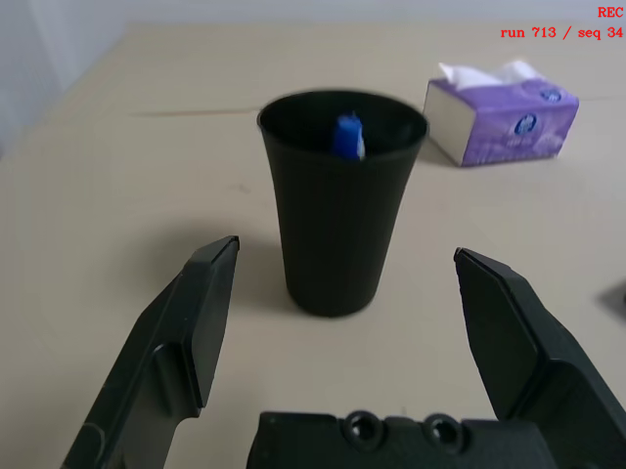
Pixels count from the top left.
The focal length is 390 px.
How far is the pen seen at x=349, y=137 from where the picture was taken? 21.0 centimeters
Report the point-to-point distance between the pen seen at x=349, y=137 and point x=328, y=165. 4.0 centimeters
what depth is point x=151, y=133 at 46.3 centimeters
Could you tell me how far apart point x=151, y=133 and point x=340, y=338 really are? 35.9 centimeters
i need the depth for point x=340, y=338 24.5 centimeters
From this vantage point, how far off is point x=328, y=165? 17.9 centimeters
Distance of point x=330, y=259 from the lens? 22.0 centimeters
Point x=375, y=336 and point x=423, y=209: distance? 14.6 centimeters
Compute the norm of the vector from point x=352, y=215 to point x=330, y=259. 3.4 centimeters
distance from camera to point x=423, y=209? 34.6 centimeters
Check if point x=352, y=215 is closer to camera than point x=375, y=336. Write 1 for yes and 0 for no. 1
